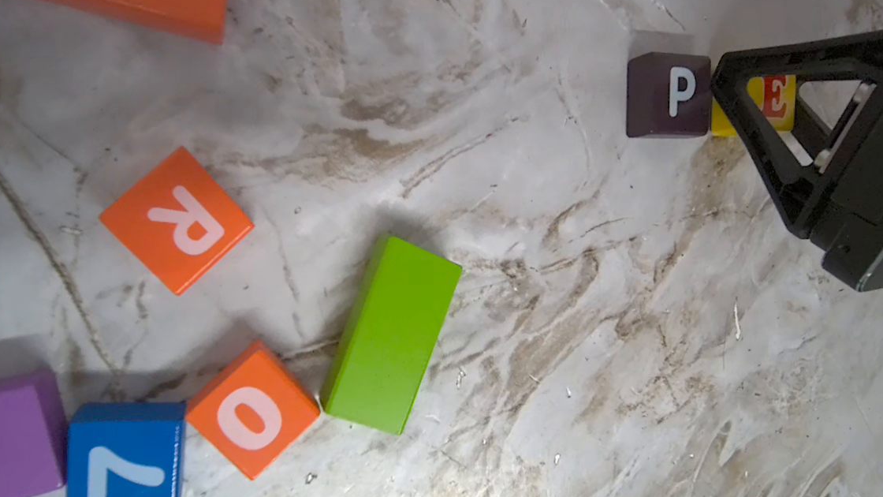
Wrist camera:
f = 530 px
How far does the camera sit from the plain green bar at (398, 317)?
Answer:
approximately 180 millimetres
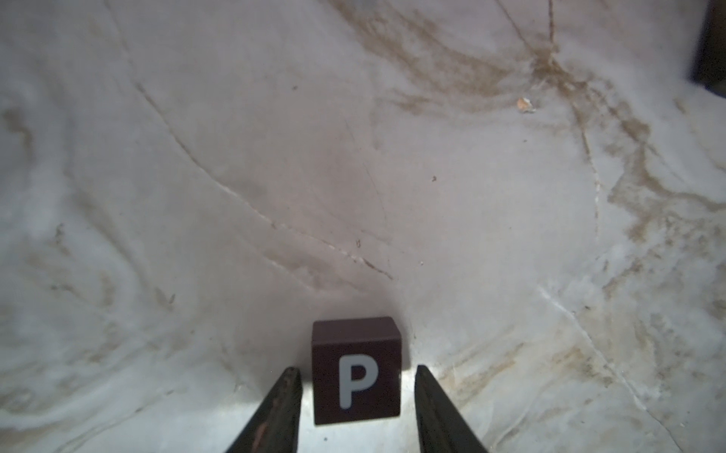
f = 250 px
How far does the camera sit from the block at (356, 346)?
Answer:
approximately 80 millimetres
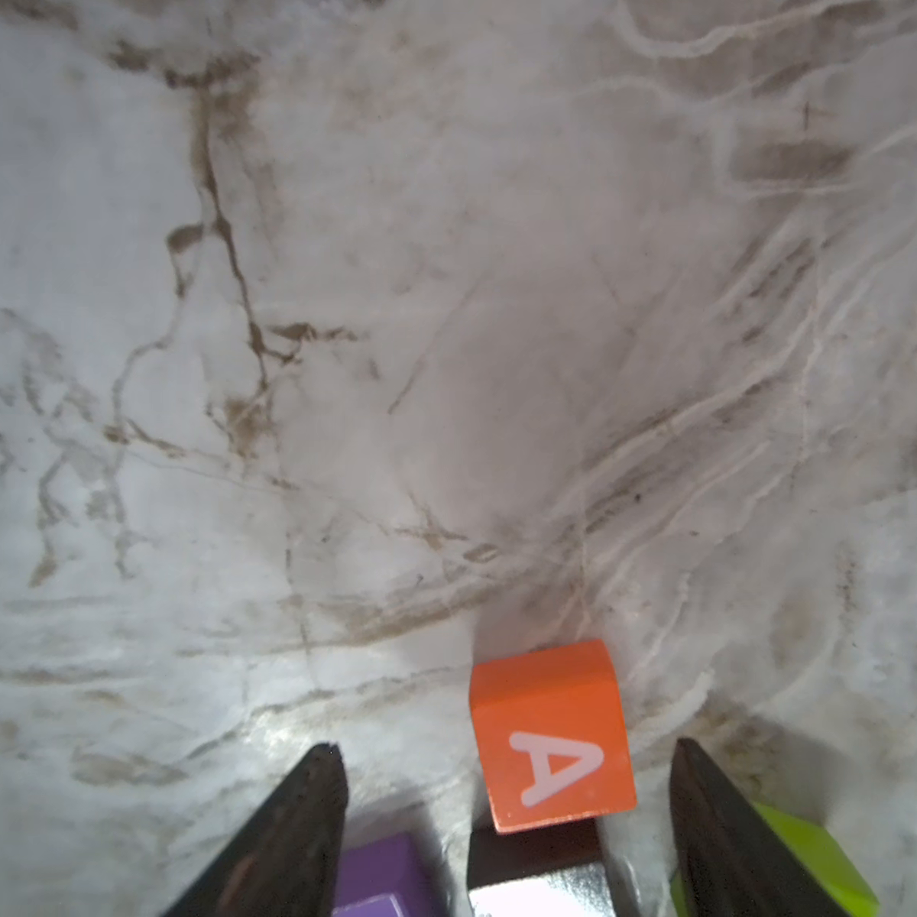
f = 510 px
How far does the camera sit from the purple block at (381, 876)?
Answer:
approximately 115 millimetres
